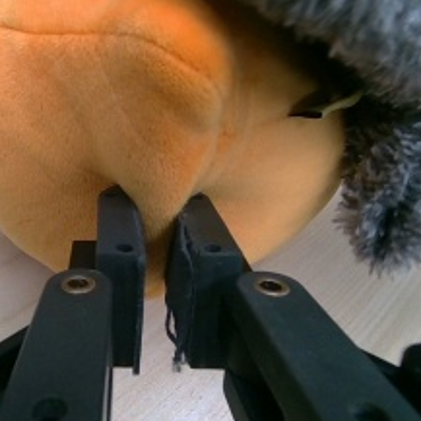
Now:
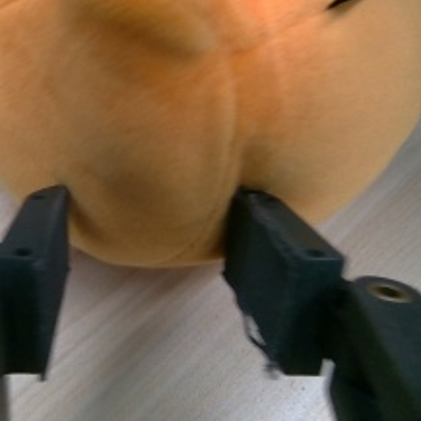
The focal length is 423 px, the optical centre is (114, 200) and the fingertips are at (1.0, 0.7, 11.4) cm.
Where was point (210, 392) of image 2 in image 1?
[121, 396]
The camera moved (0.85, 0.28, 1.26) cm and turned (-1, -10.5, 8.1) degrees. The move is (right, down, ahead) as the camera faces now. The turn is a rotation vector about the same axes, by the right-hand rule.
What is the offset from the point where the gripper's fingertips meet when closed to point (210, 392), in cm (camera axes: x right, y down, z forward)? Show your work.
Same point in image 1: (121, 396)
Lens distortion: small
Without the rotation = (121, 396) rotated by (1, 10.5, -8.1) degrees = (227, 384)
Disparity in x = 227 - 210 = 17 px
Pixels from centre = 227 - 114 = 113 px
Depth = (focal length * move right - pixels from centre * move ahead) / disparity = (423 * 0.85 - 113 * 1.26) / 17 = (359.55 - 142.38) / 17 = 217.17 / 17 = 12.8 cm
Right of the camera = (x - centre x) * depth / focal length = (210 - 114) * 12.8 / 423 = 2.9 cm
Down from the camera = (y - centre y) * depth / focal length = (392 - 200) * 12.8 / 423 = 5.8 cm
From the fingertips = (right, down, depth) - fingertips = (2.9, 5.8, 12.8) - (1.0, 0.7, 11.4) = (1.9, 5.1, 1.4) cm
Is that point where the fingertips would close? no
